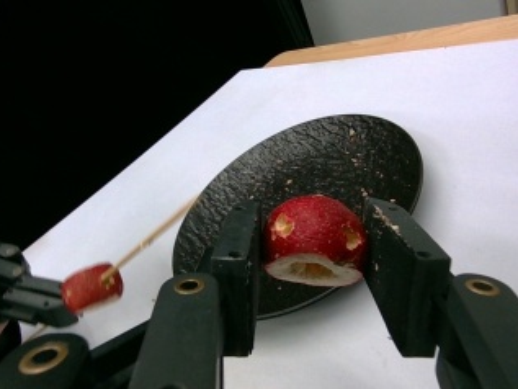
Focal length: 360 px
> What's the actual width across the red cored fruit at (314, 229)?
Approx. 2.7 centimetres
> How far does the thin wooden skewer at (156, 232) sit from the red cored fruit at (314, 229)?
Approx. 33.4 centimetres
